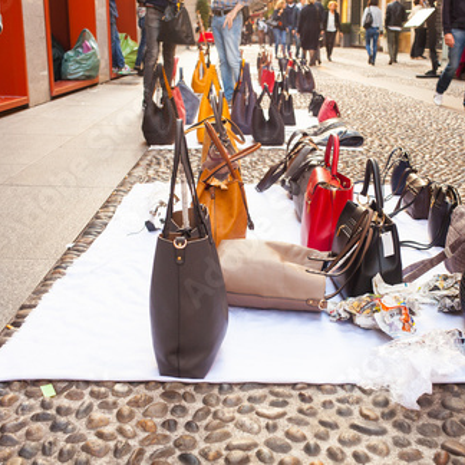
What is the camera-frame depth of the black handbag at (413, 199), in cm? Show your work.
Edges: (414, 172), (414, 219)
Physical size parallel to the image plane ≈ 28.3 cm
Size in the image = 219 - 172 = 47 px
Focal length ≈ 590 px
Depth = focal length · physical size / size in the image = 590 · 28.3 / 47 = 355.3 cm
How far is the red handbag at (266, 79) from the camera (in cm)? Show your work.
Edges: (271, 69), (268, 91)
Physical size parallel to the image plane ≈ 30.5 cm
Size in the image = √((271 - 268)² + (91 - 69)²) = 22 px
Depth = focal length · physical size / size in the image = 590 · 30.5 / 22 = 818.0 cm
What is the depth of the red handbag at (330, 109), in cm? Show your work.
Edges: (327, 98), (327, 120)
Physical size parallel to the image plane ≈ 25.4 cm
Size in the image = 120 - 98 = 22 px
Depth = focal length · physical size / size in the image = 590 · 25.4 / 22 = 681.2 cm
